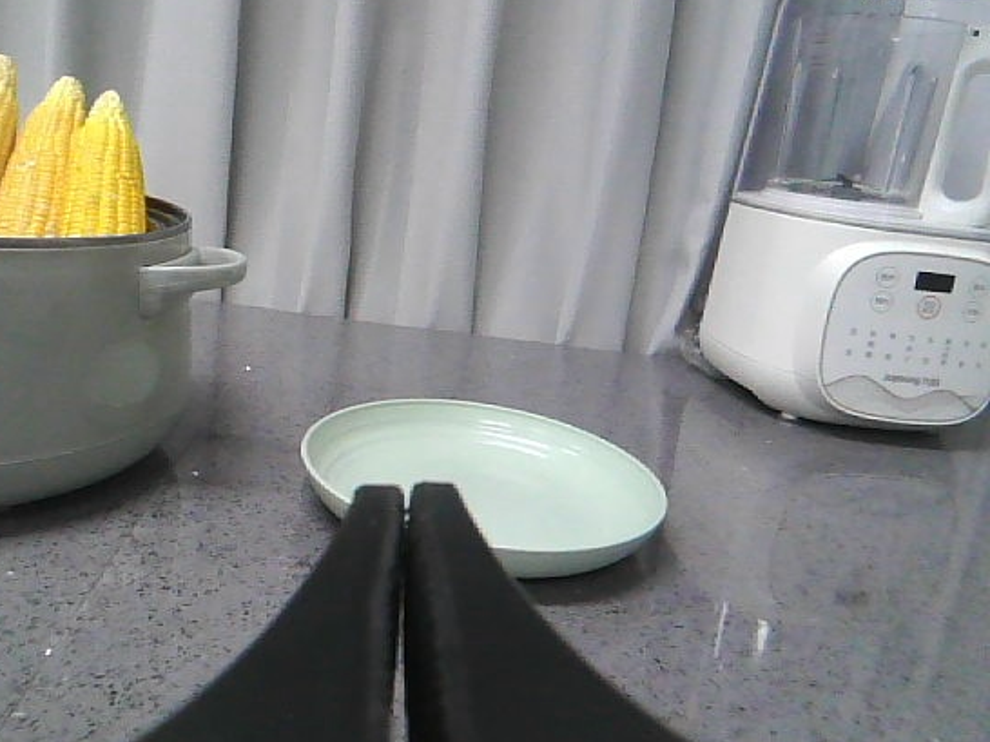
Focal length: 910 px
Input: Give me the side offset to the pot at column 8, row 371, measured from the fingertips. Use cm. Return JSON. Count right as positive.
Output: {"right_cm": -16.8}
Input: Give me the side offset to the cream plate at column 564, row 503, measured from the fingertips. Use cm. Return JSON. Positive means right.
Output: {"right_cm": 8.9}
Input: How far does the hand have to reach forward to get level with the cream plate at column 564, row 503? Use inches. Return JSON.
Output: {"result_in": 13.0}
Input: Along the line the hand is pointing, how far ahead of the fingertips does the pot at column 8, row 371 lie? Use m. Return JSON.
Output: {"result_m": 0.255}
